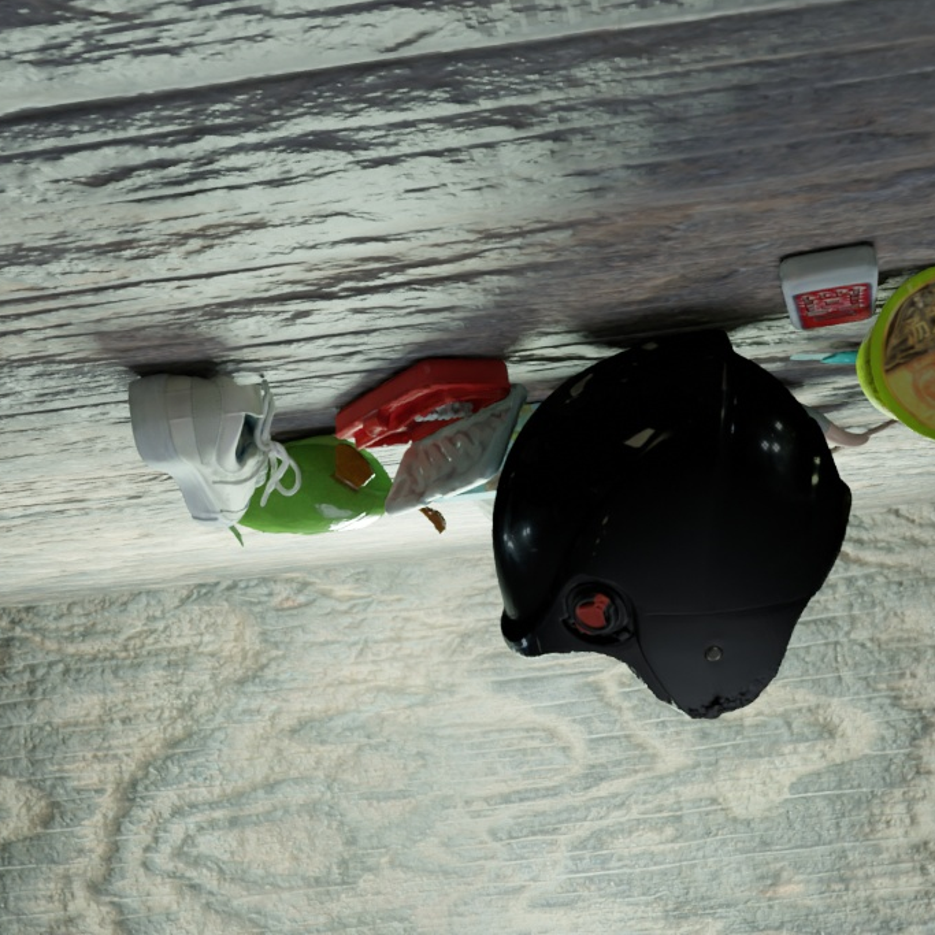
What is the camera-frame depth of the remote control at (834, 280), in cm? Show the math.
Edges: (782, 292), (878, 276)
Actual size across the view ~ 6.0 cm
Size in pixels = sqrt((878 - 782)**2 + (292 - 276)**2) = 97 px
Focal length ~ 1260 px
Distance from the camera = focal length * actual size / size in pixels = 1260 * 6.0 / 97 = 77.9 cm
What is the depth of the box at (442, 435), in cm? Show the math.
Edges: (365, 449), (503, 360)
Actual size across the view ~ 12.6 cm
Size in pixels = sqrt((503 - 365)**2 + (449 - 360)**2) = 164 px
Distance from the camera = focal length * actual size / size in pixels = 1260 * 12.6 / 164 = 96.8 cm
